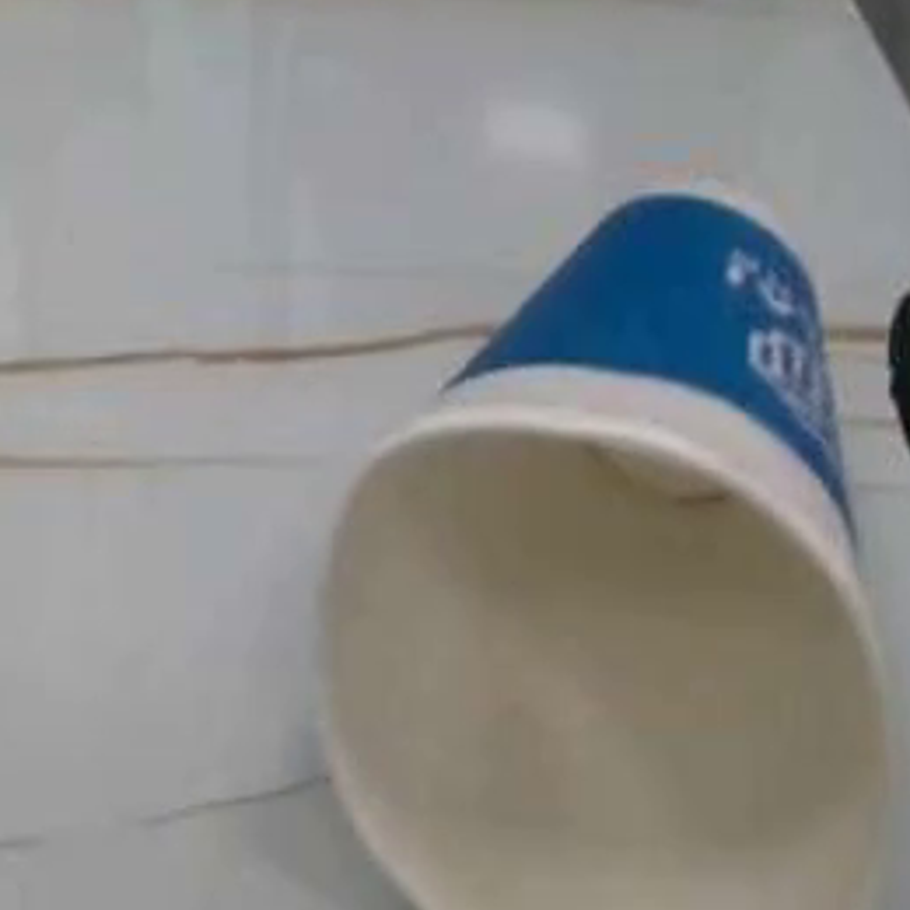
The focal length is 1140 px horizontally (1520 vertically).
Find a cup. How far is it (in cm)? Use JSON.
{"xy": [603, 722], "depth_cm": 20.9}
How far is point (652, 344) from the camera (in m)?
0.180
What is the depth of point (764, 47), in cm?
43.0
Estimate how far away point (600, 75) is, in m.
0.411
